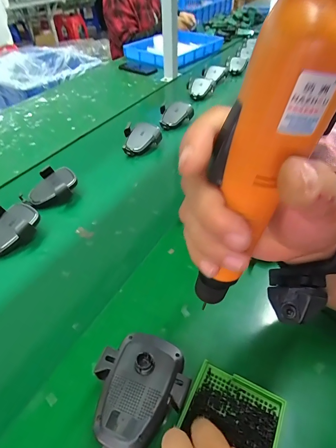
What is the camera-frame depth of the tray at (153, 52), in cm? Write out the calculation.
Opposite edges: (125, 57), (224, 41)
Physical size across the line of sight: about 43.4 cm
Apparent size = sqrt((224 - 125)^2 + (57 - 41)^2) = 100 px
Focal length: about 280 px
Depth = focal length * physical size / apparent size = 280 * 43.4 / 100 = 121.5 cm
